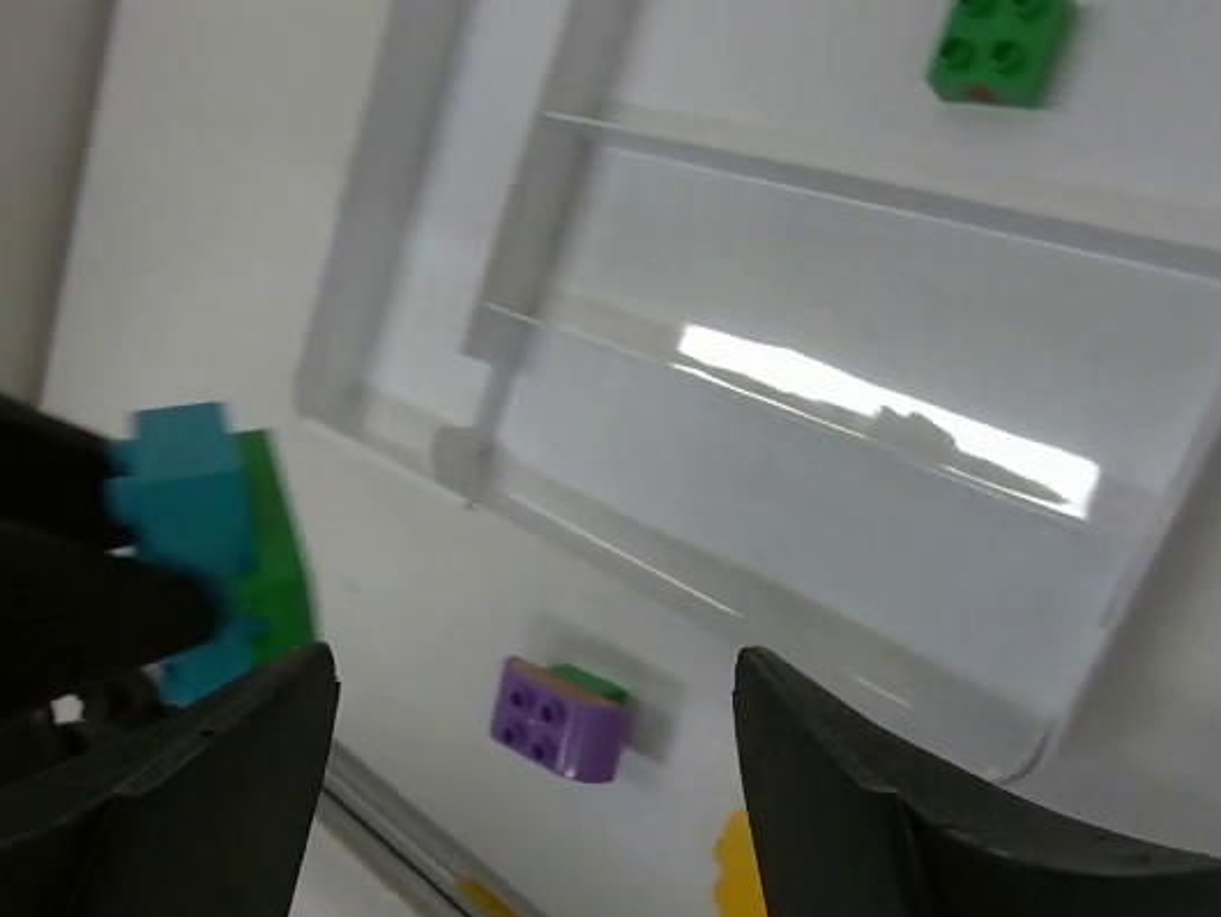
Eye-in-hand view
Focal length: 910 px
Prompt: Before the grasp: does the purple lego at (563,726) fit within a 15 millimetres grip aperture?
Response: no

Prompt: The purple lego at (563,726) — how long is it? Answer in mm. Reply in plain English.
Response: close to 55 millimetres

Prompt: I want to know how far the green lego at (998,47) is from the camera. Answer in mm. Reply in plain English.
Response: The depth is 275 millimetres.

